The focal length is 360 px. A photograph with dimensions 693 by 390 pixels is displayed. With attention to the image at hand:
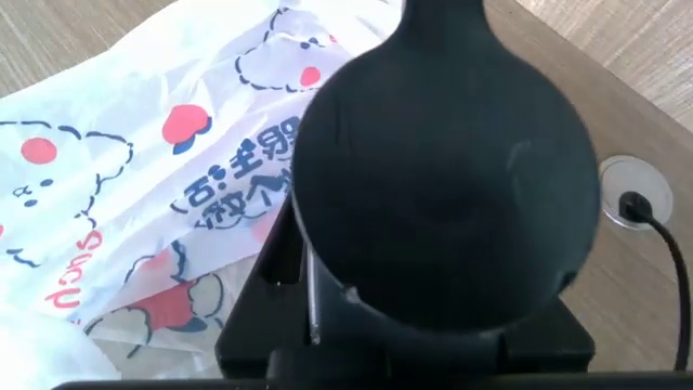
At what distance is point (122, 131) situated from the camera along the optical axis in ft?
0.559

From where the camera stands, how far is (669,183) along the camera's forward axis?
0.871 ft

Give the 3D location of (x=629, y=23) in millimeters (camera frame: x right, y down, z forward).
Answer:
(207, -125, 258)

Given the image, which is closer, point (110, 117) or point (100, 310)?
point (110, 117)

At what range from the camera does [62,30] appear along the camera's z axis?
291 millimetres

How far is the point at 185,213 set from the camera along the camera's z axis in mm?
222

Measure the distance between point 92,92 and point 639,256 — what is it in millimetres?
340

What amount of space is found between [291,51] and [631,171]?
0.876 feet

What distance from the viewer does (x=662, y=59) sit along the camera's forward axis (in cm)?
25.7

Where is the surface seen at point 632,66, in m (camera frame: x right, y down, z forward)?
(0.222, -0.100, 0.274)

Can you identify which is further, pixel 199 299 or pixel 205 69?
pixel 199 299

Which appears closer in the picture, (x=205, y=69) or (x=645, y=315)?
(x=205, y=69)

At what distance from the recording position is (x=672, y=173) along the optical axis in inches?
10.58

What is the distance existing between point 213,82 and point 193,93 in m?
0.012

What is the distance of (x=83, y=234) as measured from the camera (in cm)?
18.0

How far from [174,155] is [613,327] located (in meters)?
0.293

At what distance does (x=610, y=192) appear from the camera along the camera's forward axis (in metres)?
0.263
